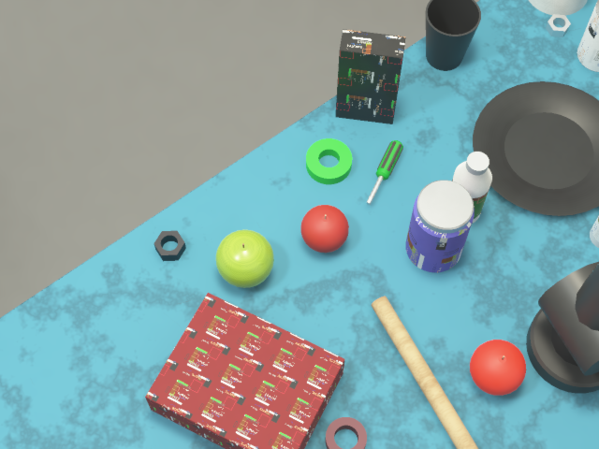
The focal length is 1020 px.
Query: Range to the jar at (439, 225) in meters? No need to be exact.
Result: approx. 1.3 metres
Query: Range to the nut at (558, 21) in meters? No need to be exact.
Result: approx. 1.7 metres
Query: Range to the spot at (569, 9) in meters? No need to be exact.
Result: approx. 1.7 metres
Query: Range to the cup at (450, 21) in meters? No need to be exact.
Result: approx. 1.6 metres
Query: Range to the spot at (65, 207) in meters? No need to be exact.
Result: approx. 2.5 metres
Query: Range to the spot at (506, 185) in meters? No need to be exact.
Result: approx. 1.5 metres
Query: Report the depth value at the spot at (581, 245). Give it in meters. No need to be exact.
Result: approx. 1.5 metres
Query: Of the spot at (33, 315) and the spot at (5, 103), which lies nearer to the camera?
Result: the spot at (33, 315)
